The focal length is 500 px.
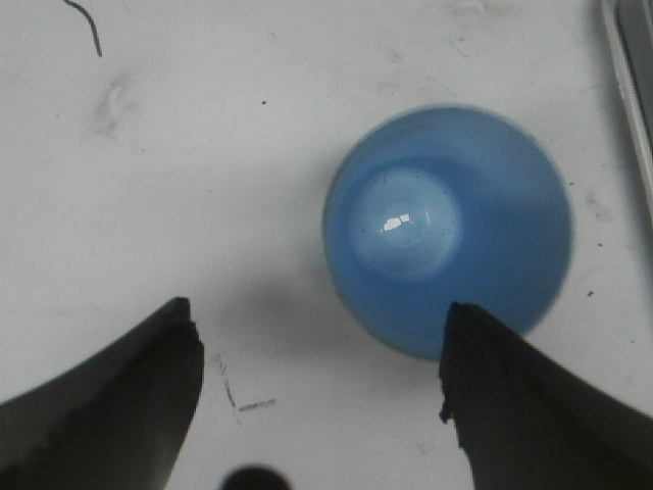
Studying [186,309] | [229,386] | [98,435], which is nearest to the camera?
[98,435]

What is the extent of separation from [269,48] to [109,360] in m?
0.18

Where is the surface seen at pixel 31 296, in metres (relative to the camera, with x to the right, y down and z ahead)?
(-0.134, 0.034, 0.228)

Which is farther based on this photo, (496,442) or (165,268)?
(165,268)

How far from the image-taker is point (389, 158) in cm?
22.1

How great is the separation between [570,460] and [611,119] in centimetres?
20.6

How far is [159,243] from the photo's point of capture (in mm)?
229

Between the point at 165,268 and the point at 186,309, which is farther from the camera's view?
the point at 165,268

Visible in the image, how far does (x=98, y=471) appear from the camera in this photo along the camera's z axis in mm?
73

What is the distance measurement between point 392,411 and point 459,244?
3.24 inches

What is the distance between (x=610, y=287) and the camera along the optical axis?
23.2 cm

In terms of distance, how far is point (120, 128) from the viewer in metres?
0.23

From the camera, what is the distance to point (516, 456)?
84mm

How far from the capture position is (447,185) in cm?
22.2

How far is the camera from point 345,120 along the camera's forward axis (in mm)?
231

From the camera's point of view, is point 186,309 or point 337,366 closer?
point 186,309

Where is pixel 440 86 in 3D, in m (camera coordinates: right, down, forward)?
(0.052, -0.063, 0.232)

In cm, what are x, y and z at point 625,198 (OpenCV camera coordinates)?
(13.7, -1.1, 23.2)

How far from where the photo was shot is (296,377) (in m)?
0.23

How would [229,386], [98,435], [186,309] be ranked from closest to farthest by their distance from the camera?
[98,435] < [186,309] < [229,386]

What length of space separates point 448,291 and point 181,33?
0.17 meters

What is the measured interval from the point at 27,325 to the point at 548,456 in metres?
0.23
